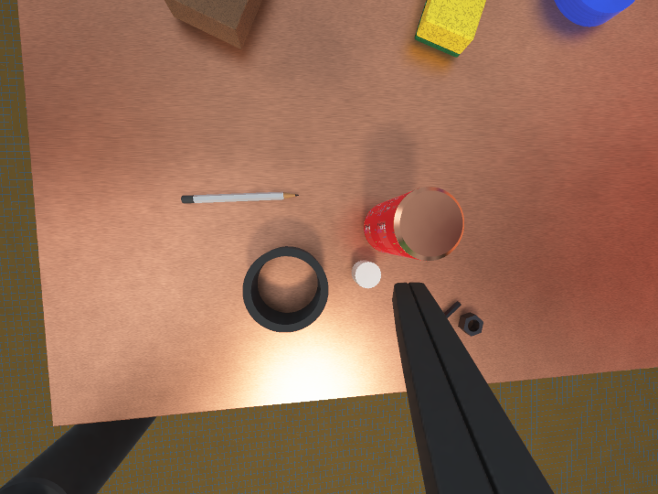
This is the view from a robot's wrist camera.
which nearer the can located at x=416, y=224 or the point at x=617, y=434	can located at x=416, y=224
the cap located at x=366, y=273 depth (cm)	33.9
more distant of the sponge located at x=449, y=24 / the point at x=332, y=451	point at x=332, y=451
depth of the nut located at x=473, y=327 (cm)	37.8
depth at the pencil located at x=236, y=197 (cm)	33.4
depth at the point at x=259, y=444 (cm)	112.7
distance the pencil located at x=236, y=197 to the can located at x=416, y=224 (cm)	21.3
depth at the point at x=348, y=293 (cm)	36.3
